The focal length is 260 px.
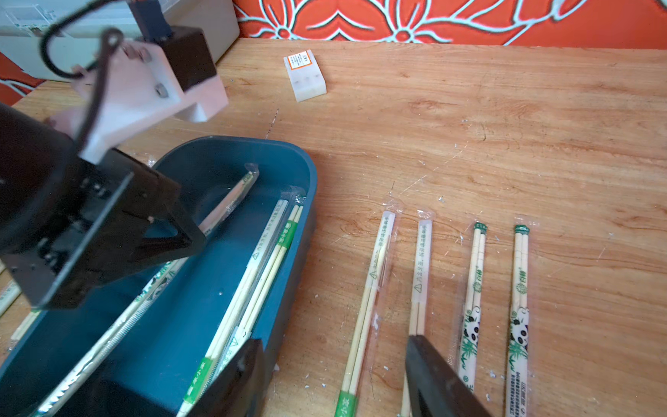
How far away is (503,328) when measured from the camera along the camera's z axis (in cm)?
19.7

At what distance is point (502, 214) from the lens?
24.6 cm

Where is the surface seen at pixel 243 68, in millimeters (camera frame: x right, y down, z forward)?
(-160, -230, 450)

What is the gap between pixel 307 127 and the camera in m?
0.347

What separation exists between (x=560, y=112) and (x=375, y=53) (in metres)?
0.271

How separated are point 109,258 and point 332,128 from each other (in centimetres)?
26.3

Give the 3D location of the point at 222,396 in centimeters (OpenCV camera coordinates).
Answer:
(-2.9, 4.5, 6.7)

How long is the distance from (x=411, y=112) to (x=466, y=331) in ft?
0.822

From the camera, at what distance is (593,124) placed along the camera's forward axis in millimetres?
289

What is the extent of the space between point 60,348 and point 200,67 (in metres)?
0.211

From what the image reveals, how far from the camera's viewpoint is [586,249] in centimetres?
21.9

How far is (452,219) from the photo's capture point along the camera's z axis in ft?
0.817

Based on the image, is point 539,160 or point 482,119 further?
point 482,119

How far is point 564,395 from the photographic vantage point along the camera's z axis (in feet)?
0.566

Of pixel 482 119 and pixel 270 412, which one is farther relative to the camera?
pixel 482 119

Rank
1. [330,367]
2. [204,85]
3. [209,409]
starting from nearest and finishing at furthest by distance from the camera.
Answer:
[209,409] → [204,85] → [330,367]

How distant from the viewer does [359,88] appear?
0.379 meters

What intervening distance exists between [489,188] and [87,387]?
15.21 inches

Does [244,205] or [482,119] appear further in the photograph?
[482,119]

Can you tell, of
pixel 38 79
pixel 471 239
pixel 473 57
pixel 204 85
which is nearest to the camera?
pixel 204 85

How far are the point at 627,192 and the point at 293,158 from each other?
0.318 metres

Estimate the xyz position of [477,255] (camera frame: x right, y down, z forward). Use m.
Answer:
(0.126, 0.038, 0.224)

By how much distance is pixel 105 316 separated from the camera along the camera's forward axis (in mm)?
212
